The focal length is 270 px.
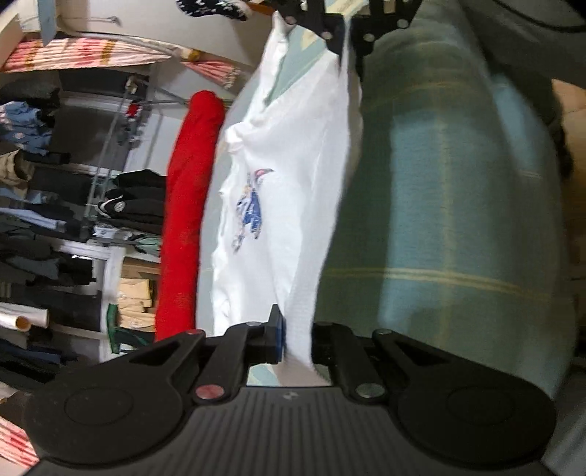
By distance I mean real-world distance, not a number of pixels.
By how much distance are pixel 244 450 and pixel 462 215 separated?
145 millimetres

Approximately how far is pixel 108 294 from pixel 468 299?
2.662 m

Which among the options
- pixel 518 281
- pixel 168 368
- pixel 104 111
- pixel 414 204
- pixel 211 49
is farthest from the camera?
pixel 104 111

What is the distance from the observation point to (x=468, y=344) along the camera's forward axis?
0.360 feet

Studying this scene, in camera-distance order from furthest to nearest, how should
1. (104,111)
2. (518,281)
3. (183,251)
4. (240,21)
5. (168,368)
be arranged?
(104,111), (240,21), (183,251), (518,281), (168,368)

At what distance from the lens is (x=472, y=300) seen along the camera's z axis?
0.373 ft

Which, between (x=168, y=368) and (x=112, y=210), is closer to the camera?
(x=168, y=368)

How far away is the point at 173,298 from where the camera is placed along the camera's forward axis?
0.751 metres

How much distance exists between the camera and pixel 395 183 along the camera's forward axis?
174 mm

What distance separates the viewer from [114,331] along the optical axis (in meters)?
1.558

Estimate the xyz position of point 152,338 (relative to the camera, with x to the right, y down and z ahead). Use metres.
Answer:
(-0.963, 0.642, 1.663)

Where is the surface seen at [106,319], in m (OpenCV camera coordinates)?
(-1.251, 0.499, 1.505)

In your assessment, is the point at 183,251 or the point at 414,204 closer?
the point at 414,204

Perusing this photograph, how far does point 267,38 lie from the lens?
1.403 m

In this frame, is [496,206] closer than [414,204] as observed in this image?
Yes

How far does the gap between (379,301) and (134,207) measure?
63.97 inches

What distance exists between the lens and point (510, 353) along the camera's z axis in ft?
0.290

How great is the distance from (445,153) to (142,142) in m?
2.881

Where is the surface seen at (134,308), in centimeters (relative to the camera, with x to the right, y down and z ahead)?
(-107.0, 42.4, 163.0)

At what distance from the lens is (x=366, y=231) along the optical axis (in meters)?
0.191

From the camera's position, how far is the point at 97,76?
5.871 feet

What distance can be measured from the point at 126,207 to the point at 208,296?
1179 millimetres

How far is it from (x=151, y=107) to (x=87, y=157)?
83.5 centimetres
